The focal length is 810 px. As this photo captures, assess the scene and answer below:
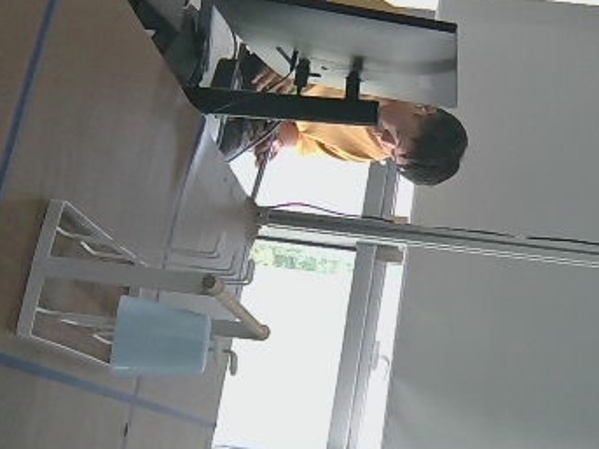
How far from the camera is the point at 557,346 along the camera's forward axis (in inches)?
98.87

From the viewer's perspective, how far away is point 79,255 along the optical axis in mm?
861

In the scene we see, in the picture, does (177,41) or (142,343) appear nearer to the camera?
(142,343)

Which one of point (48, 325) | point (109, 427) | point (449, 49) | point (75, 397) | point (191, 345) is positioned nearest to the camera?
point (191, 345)

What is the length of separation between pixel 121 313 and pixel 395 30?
0.52m

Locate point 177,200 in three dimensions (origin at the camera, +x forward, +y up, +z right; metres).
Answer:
(1.127, 0.032, -0.164)

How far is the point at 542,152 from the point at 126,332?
7.270ft

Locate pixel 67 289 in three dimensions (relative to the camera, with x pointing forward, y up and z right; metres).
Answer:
(0.848, -0.066, -0.233)

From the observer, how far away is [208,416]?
1.37 meters

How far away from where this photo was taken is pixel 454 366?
8.401 feet

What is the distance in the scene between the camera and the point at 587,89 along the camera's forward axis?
107.26 inches

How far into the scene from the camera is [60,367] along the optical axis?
850 millimetres

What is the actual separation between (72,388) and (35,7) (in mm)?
385

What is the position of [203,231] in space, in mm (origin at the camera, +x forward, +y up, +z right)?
(1246, -11, -143)

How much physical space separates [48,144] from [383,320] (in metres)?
2.16

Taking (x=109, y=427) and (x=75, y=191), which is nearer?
(x=75, y=191)

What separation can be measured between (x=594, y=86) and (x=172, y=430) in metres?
2.08

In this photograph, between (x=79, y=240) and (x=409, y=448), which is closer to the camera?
(x=79, y=240)

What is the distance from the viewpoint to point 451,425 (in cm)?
251.9

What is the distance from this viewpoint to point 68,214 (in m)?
0.83

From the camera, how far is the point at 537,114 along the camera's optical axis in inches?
107.78

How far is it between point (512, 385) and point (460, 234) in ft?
4.04

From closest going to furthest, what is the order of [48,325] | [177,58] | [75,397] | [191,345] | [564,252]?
[191,345]
[48,325]
[75,397]
[177,58]
[564,252]
